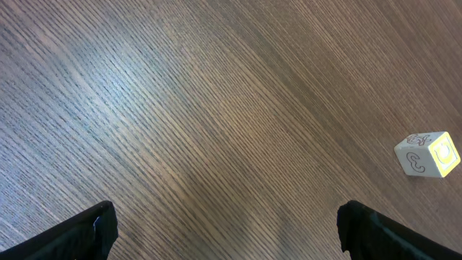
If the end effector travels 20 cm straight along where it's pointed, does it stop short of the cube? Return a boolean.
False
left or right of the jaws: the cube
Right
